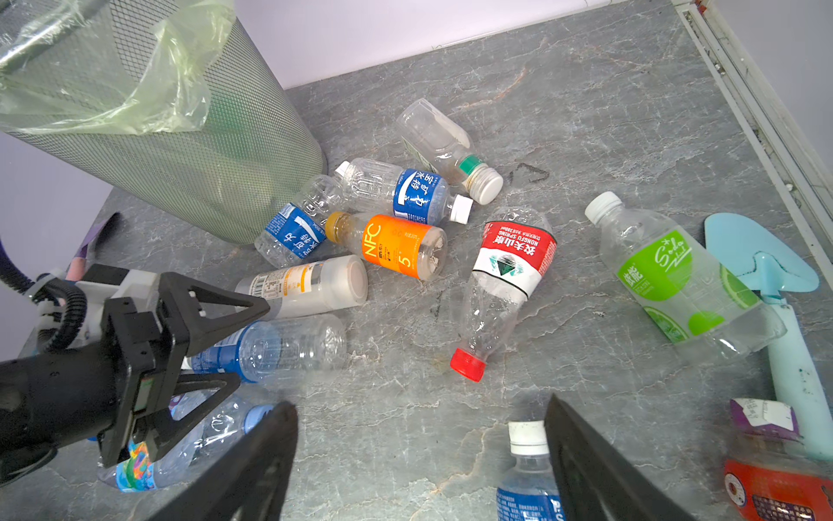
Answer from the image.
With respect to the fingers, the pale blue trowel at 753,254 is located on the right.
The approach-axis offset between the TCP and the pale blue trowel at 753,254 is 0.164 m.
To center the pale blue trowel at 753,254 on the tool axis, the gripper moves 0.297 m to the right and 0.031 m down.
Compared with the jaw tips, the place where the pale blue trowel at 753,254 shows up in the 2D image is higher.
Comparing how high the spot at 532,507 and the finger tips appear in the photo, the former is lower.
